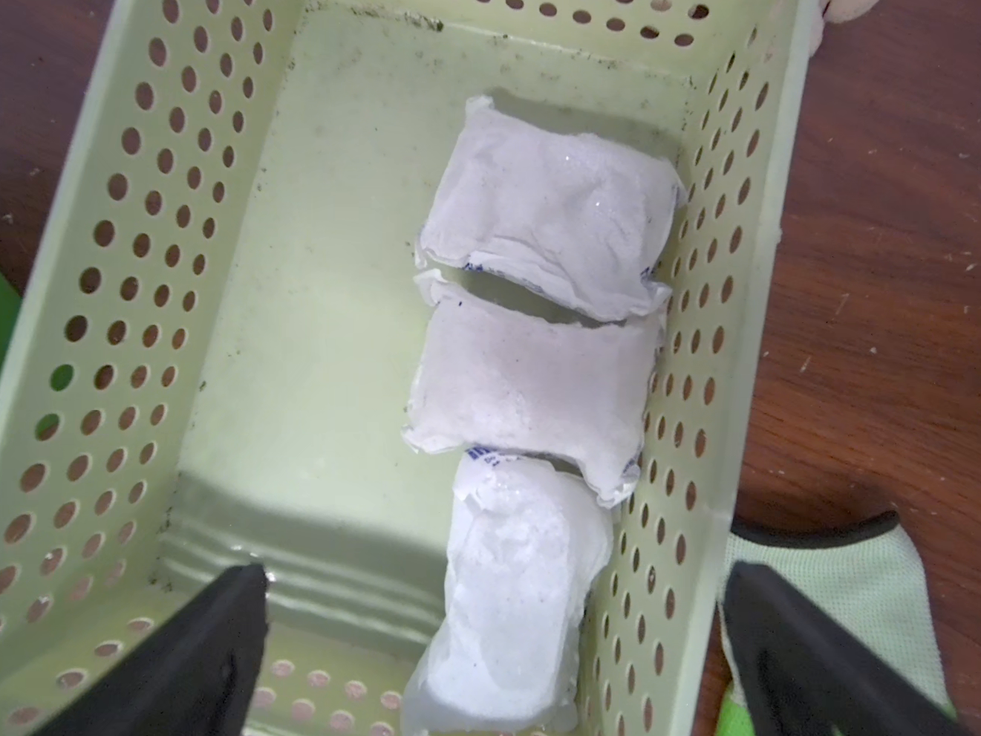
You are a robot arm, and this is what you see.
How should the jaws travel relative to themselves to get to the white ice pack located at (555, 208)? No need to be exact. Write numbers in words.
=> Right by thirty-two millimetres; up by thirty-three millimetres; forward by one hundred thirty-one millimetres.
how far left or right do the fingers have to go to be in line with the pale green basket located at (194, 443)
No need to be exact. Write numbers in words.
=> Left by one hundred twenty-six millimetres.
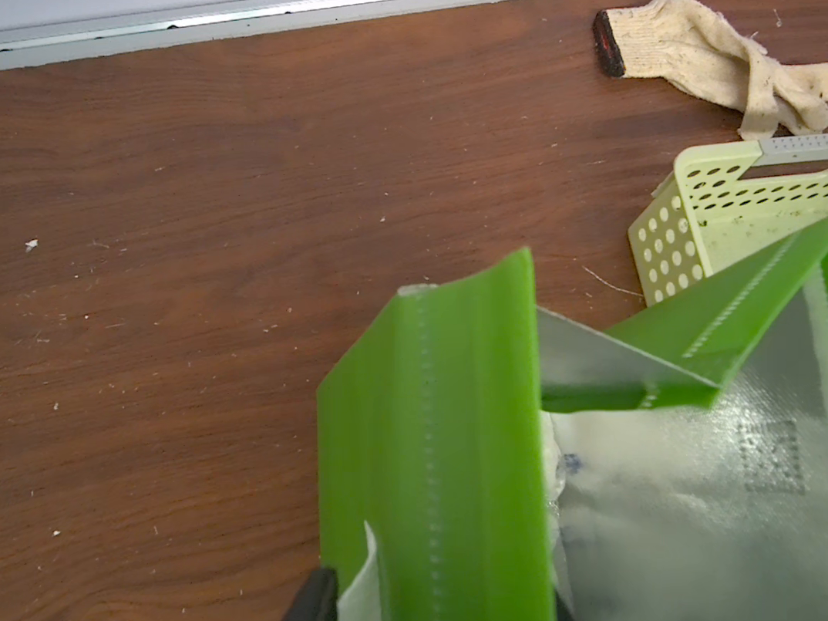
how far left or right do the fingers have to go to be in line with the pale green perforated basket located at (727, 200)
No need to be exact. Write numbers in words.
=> Right by two hundred thirty-two millimetres.
